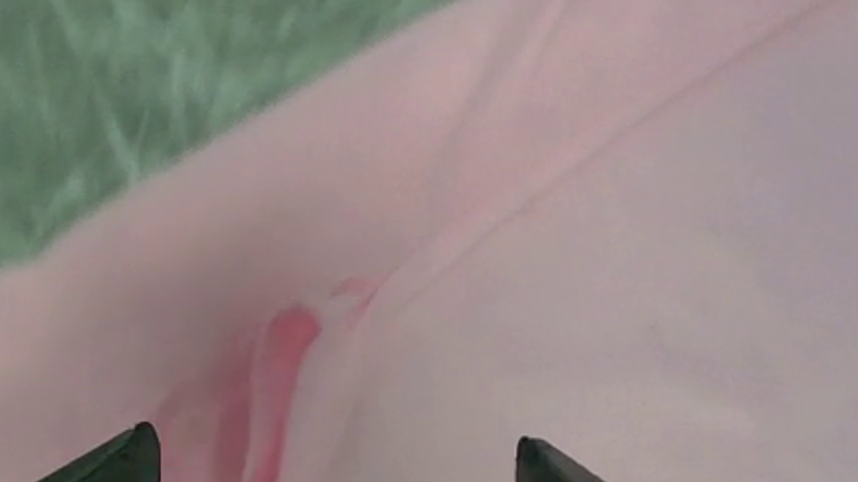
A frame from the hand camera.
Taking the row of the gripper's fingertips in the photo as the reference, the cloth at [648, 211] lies above it.
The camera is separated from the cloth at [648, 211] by 36 cm.
